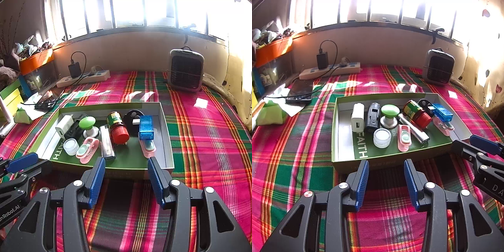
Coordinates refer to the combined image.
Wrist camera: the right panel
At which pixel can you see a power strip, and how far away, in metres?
[331,71], 0.400 metres

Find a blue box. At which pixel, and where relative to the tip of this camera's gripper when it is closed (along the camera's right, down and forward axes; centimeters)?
(442, 115), offset (11.8, -6.4, 8.3)

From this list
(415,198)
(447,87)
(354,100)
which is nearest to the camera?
(415,198)

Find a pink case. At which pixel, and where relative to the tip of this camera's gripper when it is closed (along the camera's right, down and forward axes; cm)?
(404, 137), offset (3.2, -2.3, 4.7)

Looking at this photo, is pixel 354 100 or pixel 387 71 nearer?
pixel 354 100

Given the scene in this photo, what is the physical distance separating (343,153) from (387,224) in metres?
0.121

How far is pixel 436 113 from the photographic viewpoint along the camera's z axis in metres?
0.228

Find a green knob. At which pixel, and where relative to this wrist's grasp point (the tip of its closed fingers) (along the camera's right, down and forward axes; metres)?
(389,111), offset (0.013, -0.066, 0.080)

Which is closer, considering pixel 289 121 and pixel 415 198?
pixel 415 198

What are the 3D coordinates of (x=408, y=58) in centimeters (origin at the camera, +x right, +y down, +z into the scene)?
(14.6, -33.7, 51.2)

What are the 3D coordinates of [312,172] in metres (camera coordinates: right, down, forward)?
(-0.102, 0.068, 0.153)

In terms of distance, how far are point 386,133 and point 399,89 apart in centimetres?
19.8

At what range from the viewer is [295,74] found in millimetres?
473

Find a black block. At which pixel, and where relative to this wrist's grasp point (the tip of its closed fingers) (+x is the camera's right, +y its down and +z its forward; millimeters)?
[373,119], offset (-16, -52, 78)

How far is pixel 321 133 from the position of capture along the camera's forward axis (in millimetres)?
208

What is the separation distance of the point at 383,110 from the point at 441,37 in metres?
0.560

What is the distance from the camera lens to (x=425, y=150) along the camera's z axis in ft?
0.500

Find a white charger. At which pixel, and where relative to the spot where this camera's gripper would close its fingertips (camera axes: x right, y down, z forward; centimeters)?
(357, 120), offset (-4.1, -5.0, 6.3)

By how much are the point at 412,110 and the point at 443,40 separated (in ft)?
1.733

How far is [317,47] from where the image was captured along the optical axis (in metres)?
0.429

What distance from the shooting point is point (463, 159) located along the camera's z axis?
0.178 metres

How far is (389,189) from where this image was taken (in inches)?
5.66

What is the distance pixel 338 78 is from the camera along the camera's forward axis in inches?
15.23
